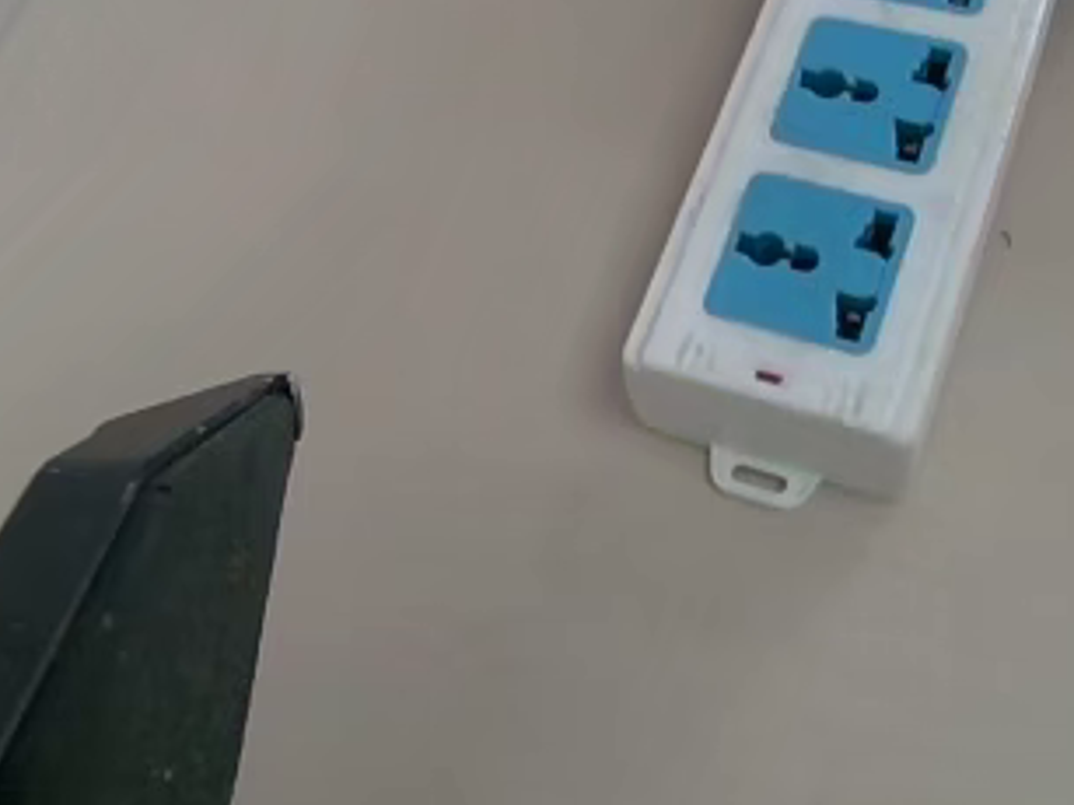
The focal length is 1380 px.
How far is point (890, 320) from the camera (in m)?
0.25
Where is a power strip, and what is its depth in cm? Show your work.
Position in the image: (795, 334)
Edge pixels: (734, 80), (1005, 165)
Size in the image = sqrt((1005 - 734)**2 + (165 - 80)**2) = 284 px
Physical size ~ 5.7 cm
Distance = focal length * physical size / size in the image = 1380 * 5.7 / 284 = 27.7 cm
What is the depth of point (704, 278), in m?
0.26
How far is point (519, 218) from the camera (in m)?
0.31
